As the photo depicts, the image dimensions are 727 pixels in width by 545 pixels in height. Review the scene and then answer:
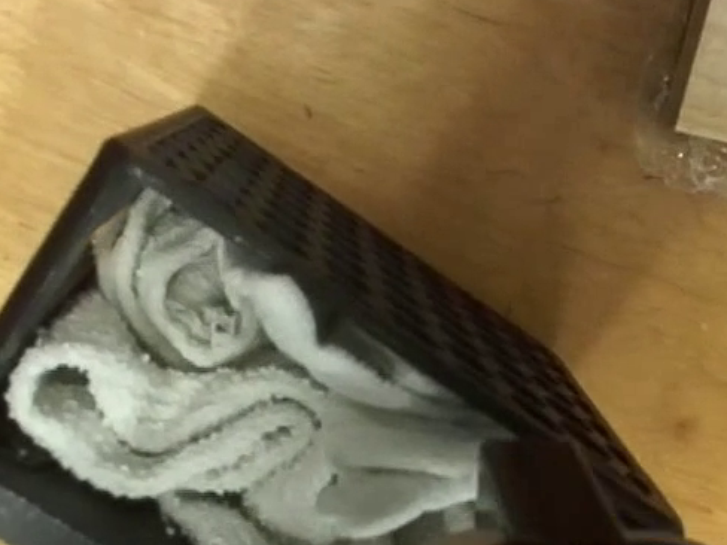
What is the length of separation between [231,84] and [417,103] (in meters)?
0.06

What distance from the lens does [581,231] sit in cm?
33.4

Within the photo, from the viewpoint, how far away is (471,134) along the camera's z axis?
32.8 centimetres

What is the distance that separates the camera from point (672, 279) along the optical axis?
1.109 ft

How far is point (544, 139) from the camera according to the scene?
1.078ft

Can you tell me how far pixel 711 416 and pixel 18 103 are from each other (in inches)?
9.18

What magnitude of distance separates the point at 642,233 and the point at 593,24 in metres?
0.06

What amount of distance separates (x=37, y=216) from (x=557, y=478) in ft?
0.73

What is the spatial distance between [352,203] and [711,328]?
11.8 centimetres

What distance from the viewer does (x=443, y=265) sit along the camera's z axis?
33.5 centimetres

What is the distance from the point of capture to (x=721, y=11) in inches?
12.00

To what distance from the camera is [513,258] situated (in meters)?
0.34

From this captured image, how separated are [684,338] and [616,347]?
0.070 feet

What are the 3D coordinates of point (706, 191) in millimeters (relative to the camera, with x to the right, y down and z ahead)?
(102, -24, 332)

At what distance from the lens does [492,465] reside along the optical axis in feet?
0.51

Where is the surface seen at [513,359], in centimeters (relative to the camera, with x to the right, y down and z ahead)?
(3.8, 2.2, 27.6)

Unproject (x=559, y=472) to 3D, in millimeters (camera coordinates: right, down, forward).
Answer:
(28, 28, 153)

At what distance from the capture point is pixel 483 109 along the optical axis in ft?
1.07
